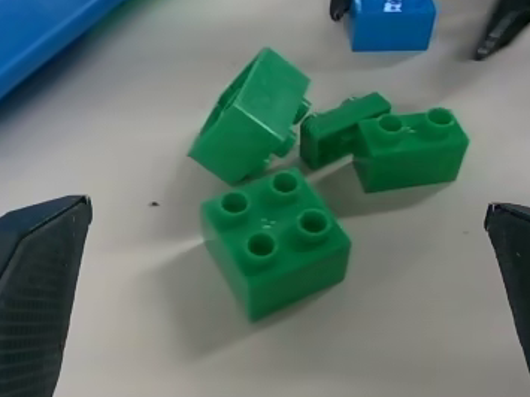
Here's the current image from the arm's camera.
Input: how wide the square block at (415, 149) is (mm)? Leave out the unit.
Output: 22
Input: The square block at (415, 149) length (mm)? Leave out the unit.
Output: 35
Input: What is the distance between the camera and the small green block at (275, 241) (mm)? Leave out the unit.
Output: 153
